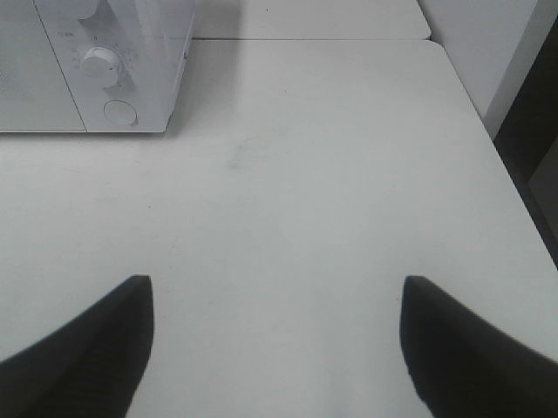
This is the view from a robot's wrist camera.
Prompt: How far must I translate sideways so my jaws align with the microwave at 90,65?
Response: left: 18.0 centimeters

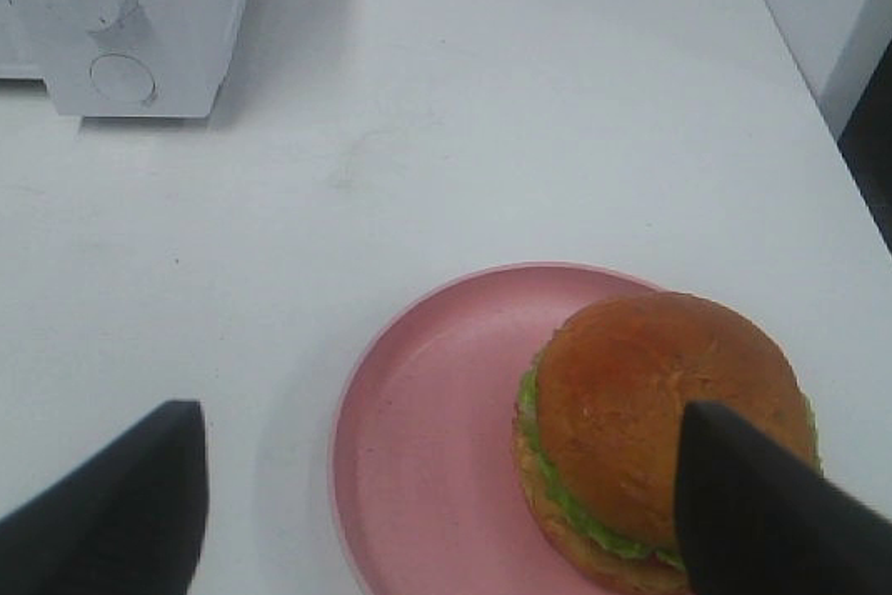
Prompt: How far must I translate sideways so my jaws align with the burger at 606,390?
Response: right: 6.2 centimeters

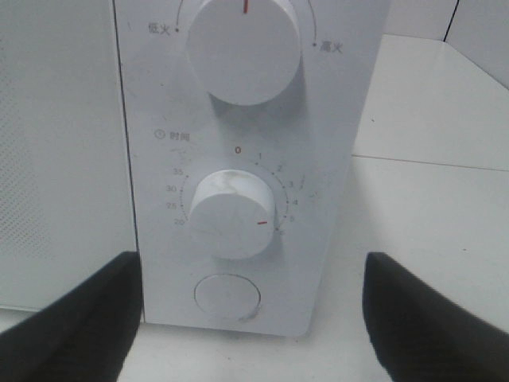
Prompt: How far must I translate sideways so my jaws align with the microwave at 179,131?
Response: left: 3.0 centimeters

